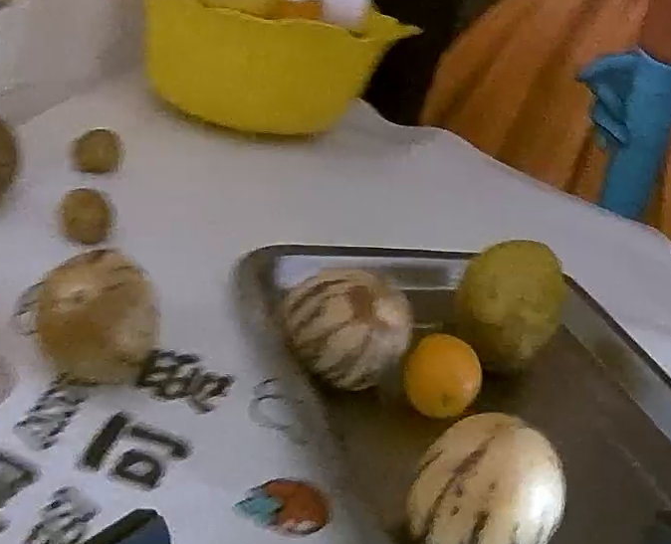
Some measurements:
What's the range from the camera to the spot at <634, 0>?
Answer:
Relative to the camera, the spot at <634, 0> sits at a depth of 30.2 inches.
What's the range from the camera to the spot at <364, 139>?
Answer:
Relative to the camera, the spot at <364, 139> sits at a depth of 23.6 inches.
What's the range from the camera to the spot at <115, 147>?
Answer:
Relative to the camera, the spot at <115, 147> sits at a depth of 16.7 inches.
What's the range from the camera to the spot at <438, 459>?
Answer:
Relative to the camera, the spot at <438, 459> sits at a depth of 9.0 inches.
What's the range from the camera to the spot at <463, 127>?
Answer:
Relative to the camera, the spot at <463, 127> sits at a depth of 34.7 inches.
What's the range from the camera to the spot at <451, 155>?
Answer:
Relative to the camera, the spot at <451, 155> sits at a depth of 24.4 inches.
